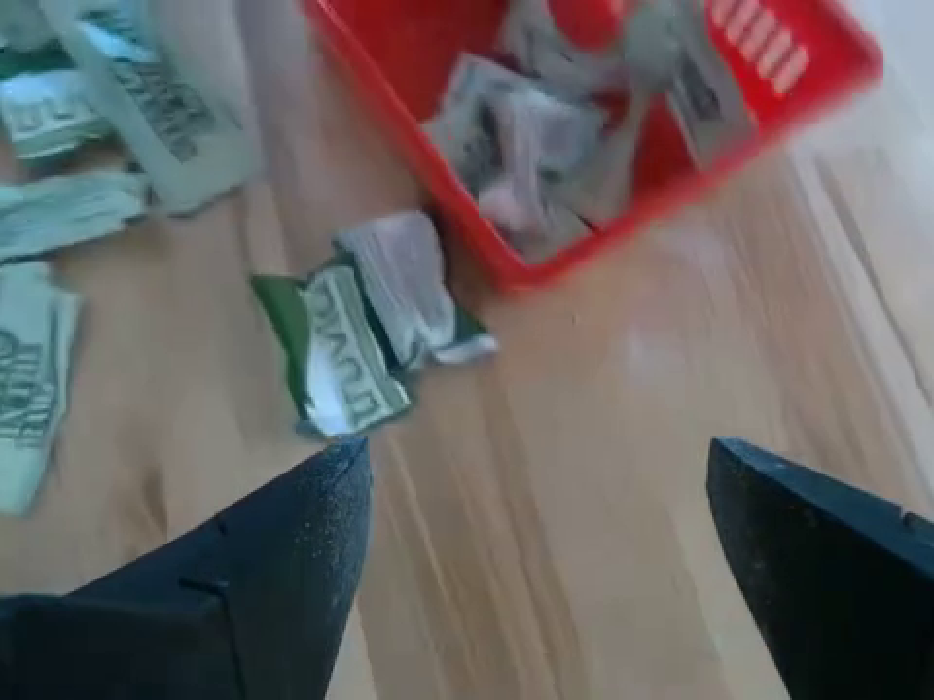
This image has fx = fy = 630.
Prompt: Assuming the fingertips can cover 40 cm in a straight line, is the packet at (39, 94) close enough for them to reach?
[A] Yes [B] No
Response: A

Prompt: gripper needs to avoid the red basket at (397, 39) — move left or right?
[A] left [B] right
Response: B

